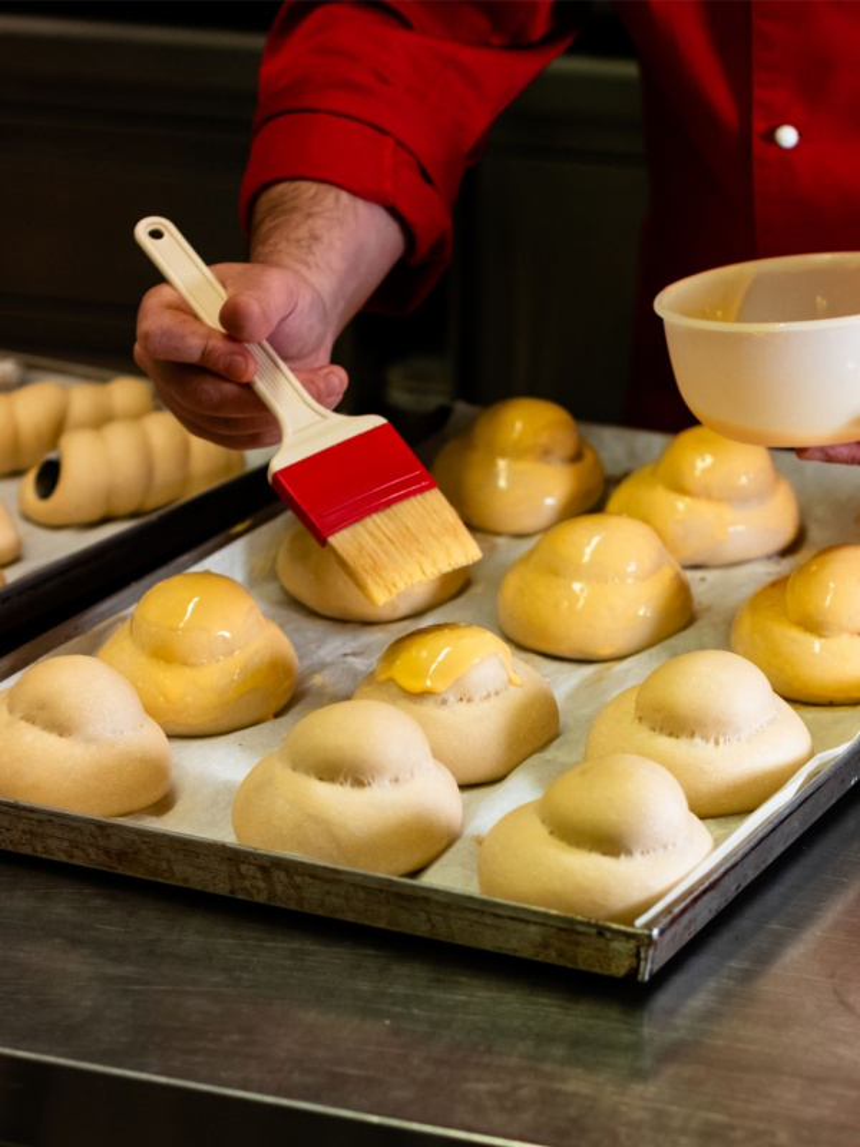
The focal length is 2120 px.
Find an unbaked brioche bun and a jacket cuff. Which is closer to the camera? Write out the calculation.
Unbaked brioche bun: at (595, 842), depth ≈ 82.9 cm
Jacket cuff: at (363, 179), depth ≈ 114.2 cm
Compare the depths: 82.9 < 114.2
Closer: unbaked brioche bun
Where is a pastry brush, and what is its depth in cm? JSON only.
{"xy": [333, 458], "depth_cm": 99.4}
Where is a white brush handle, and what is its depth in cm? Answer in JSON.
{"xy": [209, 310], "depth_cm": 102.2}
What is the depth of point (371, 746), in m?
0.88
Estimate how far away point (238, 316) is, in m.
0.99
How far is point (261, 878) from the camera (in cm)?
83.6
